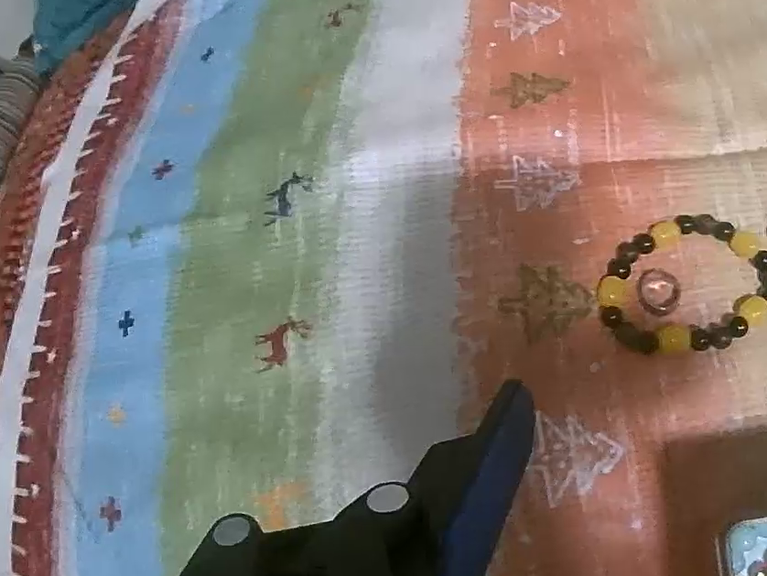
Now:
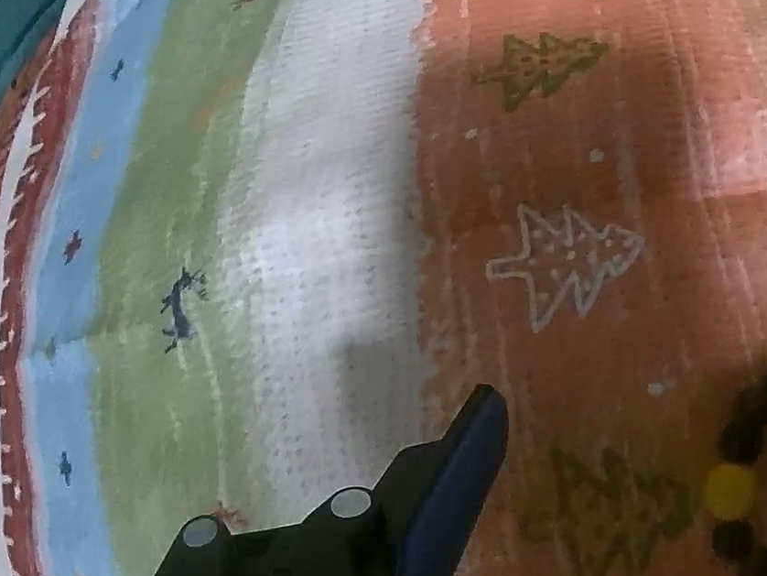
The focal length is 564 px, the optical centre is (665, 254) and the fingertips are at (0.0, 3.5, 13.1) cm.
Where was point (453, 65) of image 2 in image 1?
[481, 84]
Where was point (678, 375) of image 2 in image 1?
[590, 236]
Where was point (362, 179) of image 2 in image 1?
[426, 135]
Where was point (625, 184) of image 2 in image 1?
[571, 150]
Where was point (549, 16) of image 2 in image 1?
[537, 64]
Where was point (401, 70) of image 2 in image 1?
[449, 83]
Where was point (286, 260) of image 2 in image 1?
[372, 173]
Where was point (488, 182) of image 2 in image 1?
[499, 142]
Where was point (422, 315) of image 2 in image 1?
[454, 203]
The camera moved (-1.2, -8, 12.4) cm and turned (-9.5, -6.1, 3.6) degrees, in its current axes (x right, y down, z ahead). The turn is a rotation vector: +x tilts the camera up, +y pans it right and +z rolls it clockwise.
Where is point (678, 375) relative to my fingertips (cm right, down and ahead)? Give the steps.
Match in image 1: (590, 236)
Lens distortion: small
Corrected for the turn = (590, 236) rotated by (9.5, 6.1, -3.6) degrees = (646, 145)
Shift in y = 145 - 375 = -230 px
Pixels from centre = 145 - 254 = -109 px
Depth = (focal length * move down - pixels from centre * move ahead) / shift = (564 * (-8) - (-109) * 12.4) / (-230) = (-4512 - (-1351.6)) / (-230) = -3160.4 / (-230) = 13.7 cm
Right of the camera = (x - centre x) * depth / focal length = (678 - 665) * 13.7 / 564 = 0.3 cm
Down from the camera = (y - centre y) * depth / focal length = (375 - 254) * 13.7 / 564 = 2.9 cm
Offset = (right, down, depth) - fingertips = (0.3, 2.9, 13.7) - (0.0, 3.5, 13.1) = (0.3, -0.6, 0.6) cm
Would the fingertips close on that exact spot? maybe
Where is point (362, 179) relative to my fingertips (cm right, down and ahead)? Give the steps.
Match in image 1: (426, 135)
Lens distortion: too large to triangulate
Estimated depth: about 15.2 cm
Right of the camera: about -9.1 cm
Down from the camera: about -2.3 cm
Offset = (right, down, depth) - fingertips = (-9.1, -2.3, 15.2) - (0.0, 3.5, 13.1) = (-9.1, -5.8, 2.1) cm
Would the fingertips close on that exact spot? no
